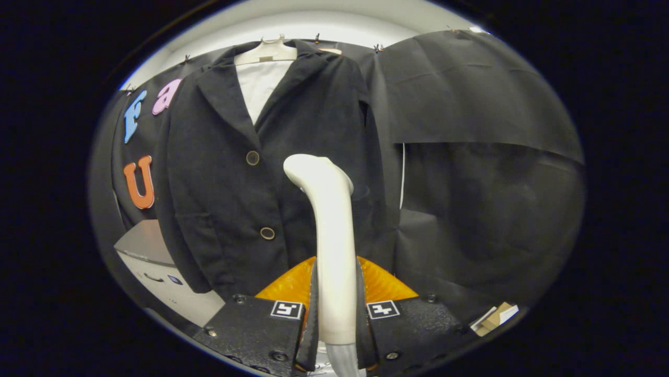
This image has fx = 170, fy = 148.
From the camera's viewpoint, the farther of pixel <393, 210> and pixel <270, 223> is pixel <393, 210>.
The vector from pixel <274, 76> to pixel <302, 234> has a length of 32 centimeters.
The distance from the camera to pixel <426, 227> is 72 centimeters.
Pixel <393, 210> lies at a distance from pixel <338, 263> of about 80 centimeters.
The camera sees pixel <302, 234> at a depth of 25 centimeters.
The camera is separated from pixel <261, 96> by 21 centimeters.
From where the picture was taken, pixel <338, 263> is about 11 centimeters away.
